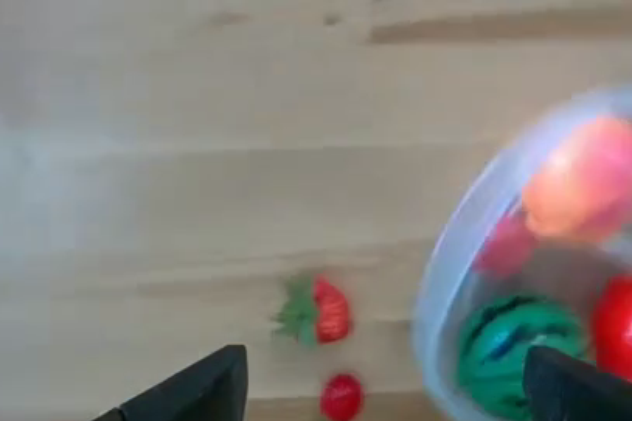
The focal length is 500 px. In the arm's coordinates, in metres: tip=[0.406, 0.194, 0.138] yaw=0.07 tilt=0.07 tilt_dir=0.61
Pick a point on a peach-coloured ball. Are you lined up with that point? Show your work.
Peach-coloured ball: pixel (587, 187)
Spot straight below the gripper: (355, 232)
Error right in the image: about 0.092 m
Error up in the image: about 0.026 m
Image right, in the arm's axes = (cos(yaw), sin(yaw)) = (cos(0.07), sin(0.07)) = (0.998, 0.070)
Image up, in the arm's axes = (-sin(yaw), cos(yaw)) = (-0.070, 0.998)
Move = error right * image right + error up * image up = 0.092 * (0.998, 0.070) + 0.026 * (-0.070, 0.998) = (0.090, 0.032) m
Target = tip + move = (0.406, 0.194) + (0.090, 0.032) = (0.496, 0.226) m
Distance to move = sqrt(0.090^2 + 0.032^2) = 0.096 m
Lined up (within 0.02 m)? 0.096 >= 0.02, so no
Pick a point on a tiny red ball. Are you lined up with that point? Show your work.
Tiny red ball: pixel (342, 396)
Spot straight below the gripper: (355, 232)
Error right in the image: about -0.008 m
Error up in the image: about -0.086 m
Image right, in the arm's axes = (cos(yaw), sin(yaw)) = (cos(0.07), sin(0.07)) = (0.998, 0.070)
Image up, in the arm's axes = (-sin(yaw), cos(yaw)) = (-0.070, 0.998)
Move = error right * image right + error up * image up = -0.008 * (0.998, 0.070) + (-0.086) * (-0.070, 0.998) = (-0.002, -0.086) m
Target = tip + move = (0.406, 0.194) + (-0.002, -0.086) = (0.404, 0.108) m
Distance to move = sqrt((-0.002)^2 + (-0.086)^2) = 0.086 m
Lined up (within 0.02 m)? 0.086 >= 0.02, so no
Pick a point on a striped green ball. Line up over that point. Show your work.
Striped green ball: pixel (522, 320)
Spot straight below the gripper: (355, 232)
Error right in the image: about 0.076 m
Error up in the image: about -0.037 m
Image right, in the arm's axes = (cos(yaw), sin(yaw)) = (cos(0.07), sin(0.07)) = (0.998, 0.070)
Image up, in the arm's axes = (-sin(yaw), cos(yaw)) = (-0.070, 0.998)
Move = error right * image right + error up * image up = 0.076 * (0.998, 0.070) + (-0.037) * (-0.070, 0.998) = (0.078, -0.032) m
Target = tip + move = (0.406, 0.194) + (0.078, -0.032) = (0.484, 0.162) m
Distance to move = sqrt(0.078^2 + (-0.032)^2) = 0.084 m
Lined up already (within 0.02 m)? 0.084 >= 0.02, so no
